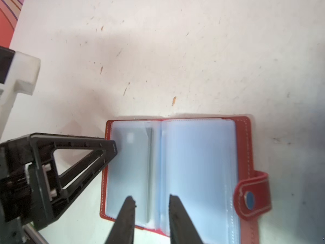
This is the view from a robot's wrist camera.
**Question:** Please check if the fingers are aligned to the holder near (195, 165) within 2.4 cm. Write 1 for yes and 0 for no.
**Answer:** 0

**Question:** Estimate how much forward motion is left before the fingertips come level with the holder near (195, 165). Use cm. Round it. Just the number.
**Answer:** 6

